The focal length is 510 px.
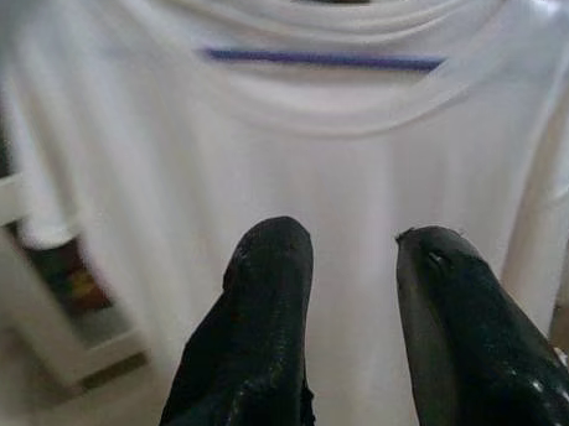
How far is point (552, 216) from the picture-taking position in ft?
1.073

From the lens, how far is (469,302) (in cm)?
6.8

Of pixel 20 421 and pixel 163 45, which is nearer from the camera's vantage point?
pixel 163 45

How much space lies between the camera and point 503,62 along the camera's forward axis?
270 millimetres

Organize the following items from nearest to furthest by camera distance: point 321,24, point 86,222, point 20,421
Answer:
1. point 321,24
2. point 86,222
3. point 20,421

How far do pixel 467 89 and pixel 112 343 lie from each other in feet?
2.623

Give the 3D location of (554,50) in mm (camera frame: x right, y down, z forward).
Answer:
(147, -89, 265)

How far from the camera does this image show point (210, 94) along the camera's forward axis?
0.989ft

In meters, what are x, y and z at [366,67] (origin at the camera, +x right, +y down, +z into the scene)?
(0.046, -0.083, 0.284)

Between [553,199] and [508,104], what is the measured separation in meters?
0.080

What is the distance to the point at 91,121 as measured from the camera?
0.333m

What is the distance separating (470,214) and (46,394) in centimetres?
86.0

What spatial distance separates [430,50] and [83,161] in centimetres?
24.5

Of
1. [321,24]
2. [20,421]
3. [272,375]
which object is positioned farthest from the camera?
[20,421]

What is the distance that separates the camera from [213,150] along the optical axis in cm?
32.8

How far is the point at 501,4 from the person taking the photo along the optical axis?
25.8cm

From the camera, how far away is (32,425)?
0.886 metres

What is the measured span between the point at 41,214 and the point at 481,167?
1.106ft

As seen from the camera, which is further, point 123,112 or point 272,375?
point 123,112

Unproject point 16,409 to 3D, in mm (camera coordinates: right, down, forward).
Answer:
(-464, 341, 904)

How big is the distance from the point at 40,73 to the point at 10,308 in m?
0.601

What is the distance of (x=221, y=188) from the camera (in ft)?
1.142
